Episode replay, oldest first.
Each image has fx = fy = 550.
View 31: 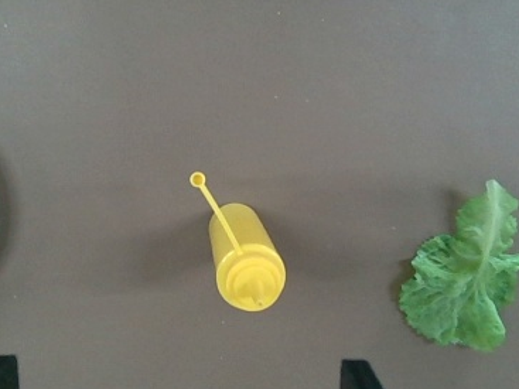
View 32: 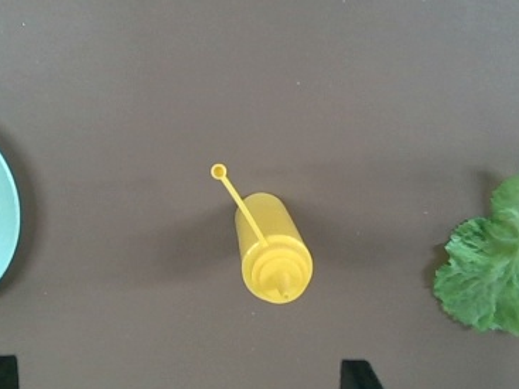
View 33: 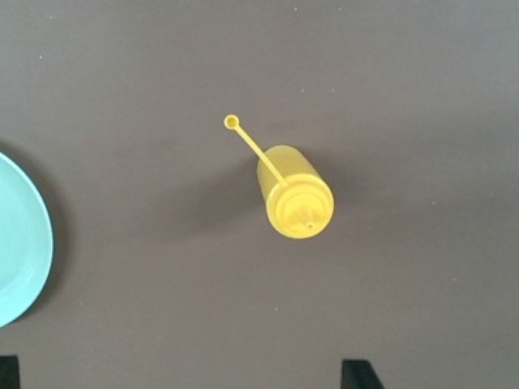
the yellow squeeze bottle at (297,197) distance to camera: 0.379 meters
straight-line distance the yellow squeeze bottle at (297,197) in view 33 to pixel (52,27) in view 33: 0.284 meters
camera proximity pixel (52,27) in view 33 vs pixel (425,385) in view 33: Pixel (52,27) in view 33
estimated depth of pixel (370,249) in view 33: 0.548 meters
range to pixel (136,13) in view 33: 0.484 meters
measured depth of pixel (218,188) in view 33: 0.526 meters
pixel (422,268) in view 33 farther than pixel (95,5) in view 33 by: 0.074 meters
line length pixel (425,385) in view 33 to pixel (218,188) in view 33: 0.299 meters
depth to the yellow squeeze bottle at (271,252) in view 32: 0.359 meters
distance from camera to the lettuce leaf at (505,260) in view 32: 0.510 meters
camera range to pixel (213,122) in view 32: 0.483 meters
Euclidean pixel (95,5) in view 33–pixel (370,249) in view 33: 0.348 meters
